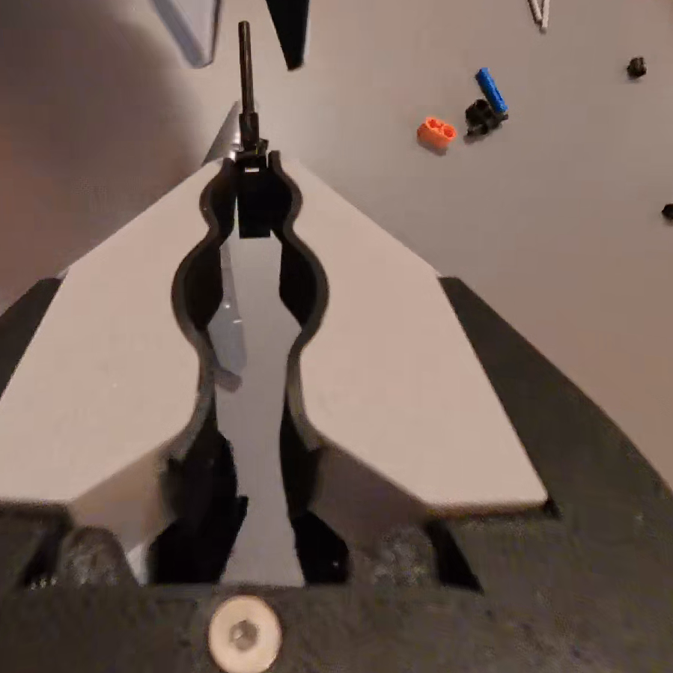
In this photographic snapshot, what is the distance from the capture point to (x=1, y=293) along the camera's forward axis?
0.632 ft

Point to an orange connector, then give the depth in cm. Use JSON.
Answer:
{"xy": [436, 132], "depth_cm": 26.2}

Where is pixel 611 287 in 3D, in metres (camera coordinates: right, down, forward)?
(0.117, -0.026, 0.286)

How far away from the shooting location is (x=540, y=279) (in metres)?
0.273

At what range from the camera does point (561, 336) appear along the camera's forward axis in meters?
0.270

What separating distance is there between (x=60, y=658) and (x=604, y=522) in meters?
0.053

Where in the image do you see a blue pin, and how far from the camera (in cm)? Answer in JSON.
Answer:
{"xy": [490, 90], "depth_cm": 28.2}

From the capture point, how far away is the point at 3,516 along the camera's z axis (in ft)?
0.207

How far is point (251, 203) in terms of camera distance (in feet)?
0.449

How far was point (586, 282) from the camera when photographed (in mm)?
281

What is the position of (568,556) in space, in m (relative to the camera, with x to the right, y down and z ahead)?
(0.021, 0.020, 0.068)

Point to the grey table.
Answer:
(513,309)

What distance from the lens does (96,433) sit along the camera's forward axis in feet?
0.231

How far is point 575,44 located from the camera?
1.034 ft
